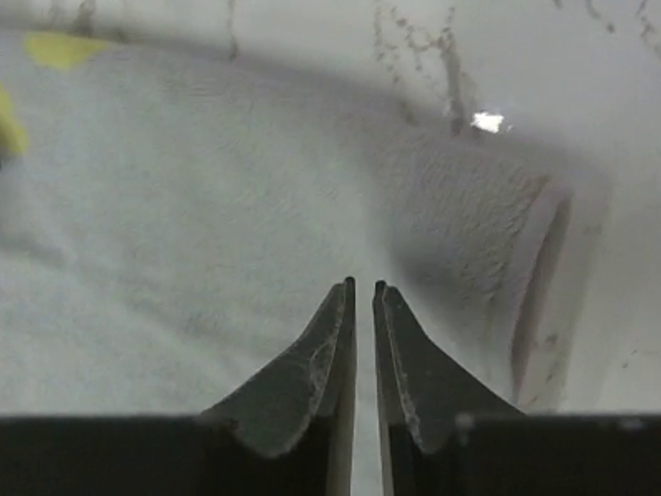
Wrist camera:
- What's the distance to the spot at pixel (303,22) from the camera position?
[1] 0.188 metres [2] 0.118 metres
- 1
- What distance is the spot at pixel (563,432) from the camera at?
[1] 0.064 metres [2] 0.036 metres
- 2
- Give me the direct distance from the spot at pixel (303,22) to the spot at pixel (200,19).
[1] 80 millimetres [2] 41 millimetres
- 2
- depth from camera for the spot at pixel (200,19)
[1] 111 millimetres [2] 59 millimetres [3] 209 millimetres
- 3
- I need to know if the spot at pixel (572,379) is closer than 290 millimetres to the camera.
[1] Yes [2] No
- 1
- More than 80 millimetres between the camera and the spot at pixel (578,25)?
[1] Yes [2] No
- 1
